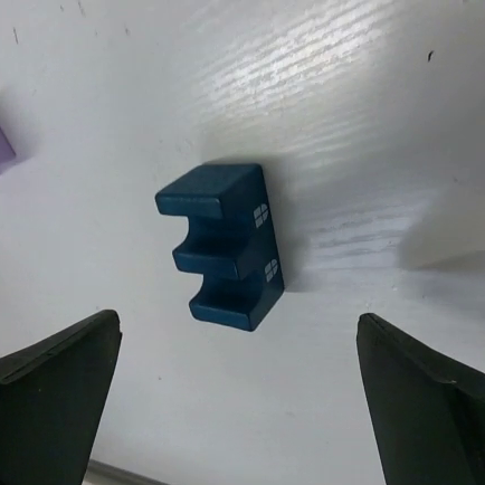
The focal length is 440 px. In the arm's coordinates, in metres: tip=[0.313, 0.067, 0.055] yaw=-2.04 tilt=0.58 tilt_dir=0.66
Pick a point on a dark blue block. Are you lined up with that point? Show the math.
Dark blue block: pixel (227, 246)
Spot straight below the gripper: (293, 258)
Error right in the image ≈ -0.016 m
Error up in the image ≈ 0.014 m
Image right, in the arm's axes = (cos(yaw), sin(yaw)) = (cos(-2.04), sin(-2.04)) = (-0.452, -0.892)
Image up, in the arm's axes = (-sin(yaw), cos(yaw)) = (0.892, -0.452)
Move = error right × image right + error up × image up = -0.016 × (-0.452, -0.892) + 0.014 × (0.892, -0.452) = (0.020, 0.008) m
Goal = tip + move = (0.313, 0.067) + (0.020, 0.008) = (0.333, 0.075) m
Distance to move = √(0.020² + 0.008²) = 0.022 m
Lined up (within 0.02 m)? 0.022 ≥ 0.02, so no
